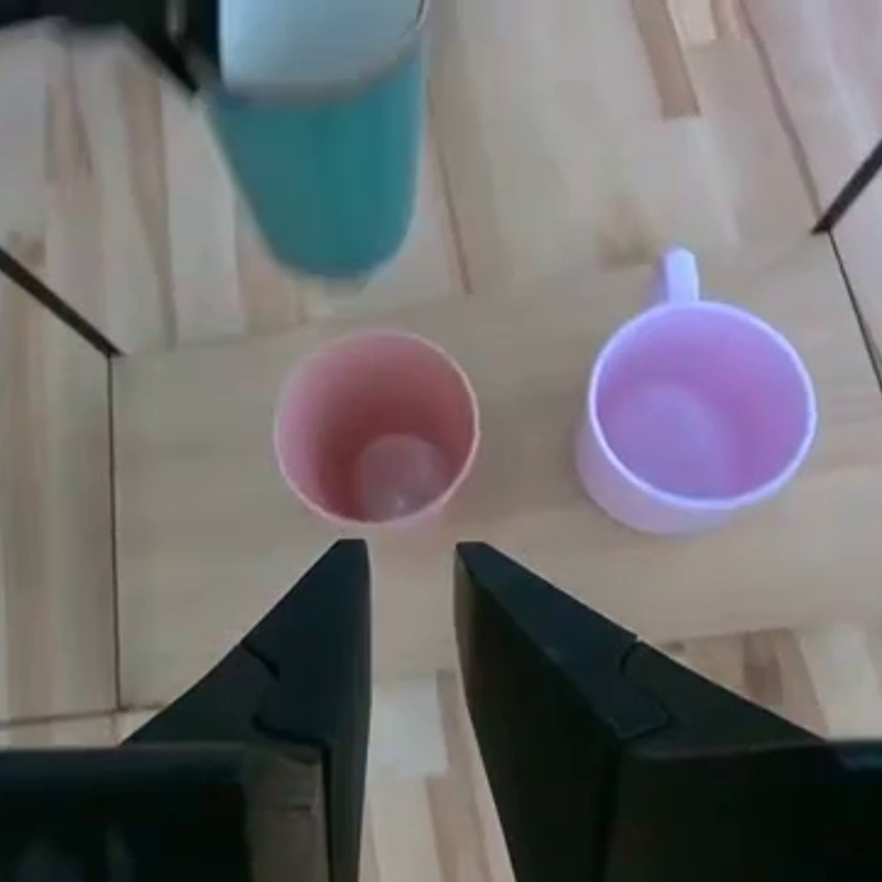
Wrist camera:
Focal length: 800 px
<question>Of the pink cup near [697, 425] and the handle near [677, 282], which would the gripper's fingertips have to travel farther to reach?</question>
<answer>the pink cup</answer>
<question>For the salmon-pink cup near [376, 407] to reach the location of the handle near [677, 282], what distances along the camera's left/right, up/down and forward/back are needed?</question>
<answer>12.8 cm to the right, then 5.2 cm up, then 3.4 cm back</answer>
